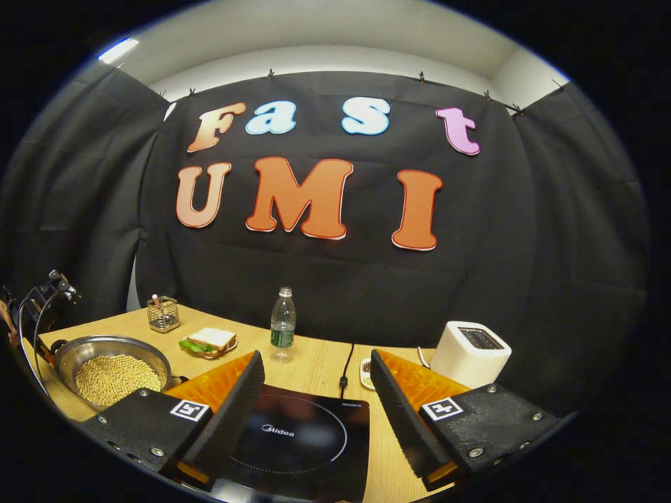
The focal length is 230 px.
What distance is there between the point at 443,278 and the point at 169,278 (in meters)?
1.138

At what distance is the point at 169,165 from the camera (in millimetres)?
776

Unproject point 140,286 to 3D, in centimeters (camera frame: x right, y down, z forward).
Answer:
(-99.7, 20.3, 81.0)

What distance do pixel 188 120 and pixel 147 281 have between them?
969 millimetres

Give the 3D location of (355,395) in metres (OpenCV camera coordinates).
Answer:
(0.051, 0.344, 0.383)

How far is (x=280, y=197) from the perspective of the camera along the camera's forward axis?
73.2cm

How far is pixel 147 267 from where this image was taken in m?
0.803

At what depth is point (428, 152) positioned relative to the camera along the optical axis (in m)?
0.680

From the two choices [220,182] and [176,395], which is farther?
[220,182]

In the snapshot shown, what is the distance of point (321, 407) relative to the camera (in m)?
0.298

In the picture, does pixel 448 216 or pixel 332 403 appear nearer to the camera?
pixel 332 403

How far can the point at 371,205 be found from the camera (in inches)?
27.93

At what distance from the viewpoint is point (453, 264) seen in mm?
687

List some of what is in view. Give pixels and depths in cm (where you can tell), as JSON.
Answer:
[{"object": "rounded white toaster", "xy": [469, 353], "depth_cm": 32.4}, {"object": "clear plastic water bottle", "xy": [283, 325]}, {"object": "black cable", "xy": [347, 363]}, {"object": "flat black glass cooktop", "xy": [308, 441]}]

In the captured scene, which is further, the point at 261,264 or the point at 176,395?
the point at 261,264

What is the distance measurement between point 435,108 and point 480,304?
2.906 feet

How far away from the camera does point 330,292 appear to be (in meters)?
0.737

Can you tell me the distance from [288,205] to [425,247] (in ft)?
1.579
